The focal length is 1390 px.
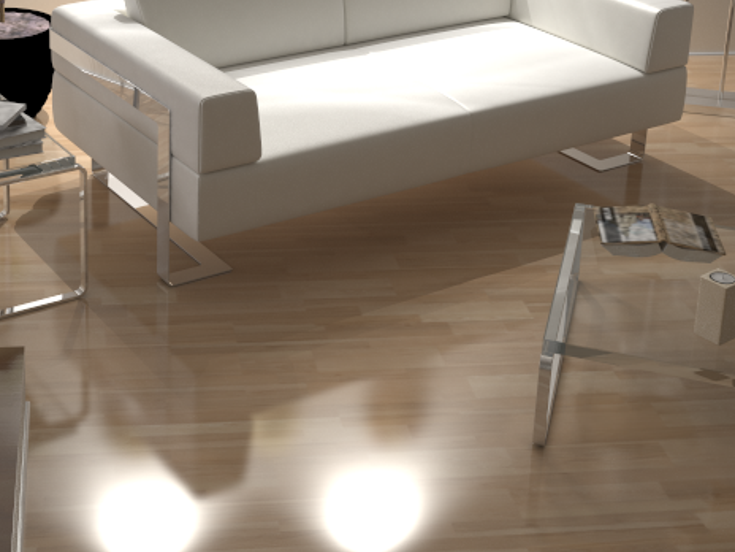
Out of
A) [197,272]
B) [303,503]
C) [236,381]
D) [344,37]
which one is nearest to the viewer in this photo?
[303,503]

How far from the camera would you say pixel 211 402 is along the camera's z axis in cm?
327

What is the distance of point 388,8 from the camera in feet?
14.4

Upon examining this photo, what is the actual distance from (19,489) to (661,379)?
1.53m

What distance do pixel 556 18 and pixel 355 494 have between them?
2.09 meters

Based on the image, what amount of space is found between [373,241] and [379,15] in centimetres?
79

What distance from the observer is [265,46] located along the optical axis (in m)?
4.15

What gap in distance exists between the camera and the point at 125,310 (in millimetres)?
3602

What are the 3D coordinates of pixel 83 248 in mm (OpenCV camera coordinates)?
(-730, -66, 3588)

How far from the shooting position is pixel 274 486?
9.91ft

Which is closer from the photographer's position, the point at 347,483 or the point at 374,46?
the point at 347,483

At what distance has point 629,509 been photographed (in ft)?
10.00

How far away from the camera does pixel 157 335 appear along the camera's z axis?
3.51 m

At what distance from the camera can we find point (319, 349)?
11.5 ft

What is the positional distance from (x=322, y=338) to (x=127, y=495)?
30.1 inches

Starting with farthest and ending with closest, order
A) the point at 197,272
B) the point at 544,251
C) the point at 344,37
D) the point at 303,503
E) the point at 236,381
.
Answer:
the point at 344,37
the point at 544,251
the point at 197,272
the point at 236,381
the point at 303,503

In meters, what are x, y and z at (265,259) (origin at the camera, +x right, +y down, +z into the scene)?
(-0.28, -0.05, 3.90)

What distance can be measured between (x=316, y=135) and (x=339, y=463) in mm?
958

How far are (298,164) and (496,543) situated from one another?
1.14 meters

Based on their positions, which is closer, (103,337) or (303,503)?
(303,503)

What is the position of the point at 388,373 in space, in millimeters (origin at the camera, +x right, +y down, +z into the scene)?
(47, 222, 3431)

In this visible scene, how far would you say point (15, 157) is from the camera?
3.41 m
